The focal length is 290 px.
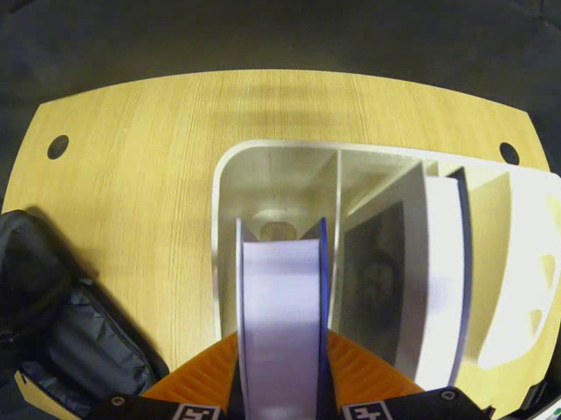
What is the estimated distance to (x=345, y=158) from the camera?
0.649ft

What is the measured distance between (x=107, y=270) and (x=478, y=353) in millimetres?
479

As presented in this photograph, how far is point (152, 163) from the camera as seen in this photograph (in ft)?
1.275

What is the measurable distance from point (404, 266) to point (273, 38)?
1.190 ft

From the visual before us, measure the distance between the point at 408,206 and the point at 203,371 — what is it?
0.467ft

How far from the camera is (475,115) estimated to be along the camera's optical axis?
40.0 cm

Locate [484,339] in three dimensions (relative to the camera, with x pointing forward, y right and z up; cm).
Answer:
(18.2, 19.3, -13.4)

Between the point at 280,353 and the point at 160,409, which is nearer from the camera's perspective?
the point at 160,409

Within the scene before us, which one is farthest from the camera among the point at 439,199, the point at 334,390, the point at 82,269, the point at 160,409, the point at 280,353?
the point at 82,269

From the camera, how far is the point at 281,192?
282 mm

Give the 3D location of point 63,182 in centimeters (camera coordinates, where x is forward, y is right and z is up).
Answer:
(38.7, -38.6, 6.1)

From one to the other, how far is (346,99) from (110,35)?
38.1 centimetres

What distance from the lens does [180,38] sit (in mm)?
311

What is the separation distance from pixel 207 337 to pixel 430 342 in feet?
0.991

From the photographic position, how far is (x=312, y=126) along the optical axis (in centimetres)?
39.3

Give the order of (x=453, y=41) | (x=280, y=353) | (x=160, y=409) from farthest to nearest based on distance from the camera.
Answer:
1. (x=453, y=41)
2. (x=280, y=353)
3. (x=160, y=409)

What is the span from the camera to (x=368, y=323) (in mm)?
182

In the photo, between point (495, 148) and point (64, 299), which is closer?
point (64, 299)

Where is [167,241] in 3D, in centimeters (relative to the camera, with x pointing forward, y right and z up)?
(35.9, -15.4, -4.9)

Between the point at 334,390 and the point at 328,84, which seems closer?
the point at 334,390

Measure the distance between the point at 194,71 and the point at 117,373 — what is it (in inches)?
21.93

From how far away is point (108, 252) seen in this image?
35.6 centimetres

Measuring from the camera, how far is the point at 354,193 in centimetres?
26.8
